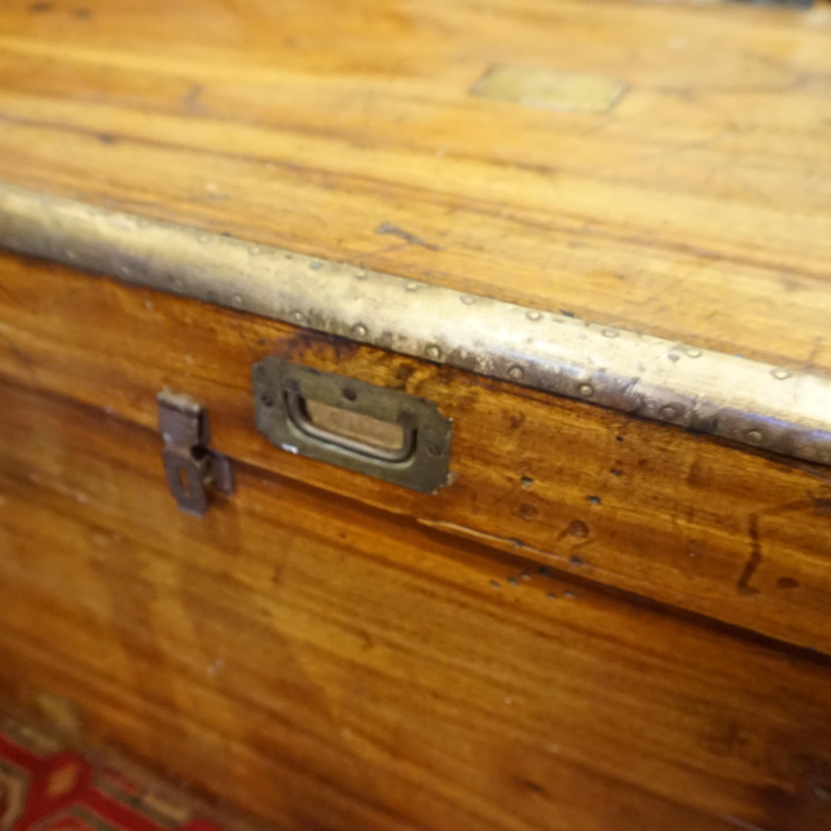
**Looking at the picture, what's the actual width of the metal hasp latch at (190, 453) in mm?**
29 mm

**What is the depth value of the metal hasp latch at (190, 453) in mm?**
528 mm

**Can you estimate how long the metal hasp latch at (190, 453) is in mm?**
62 mm

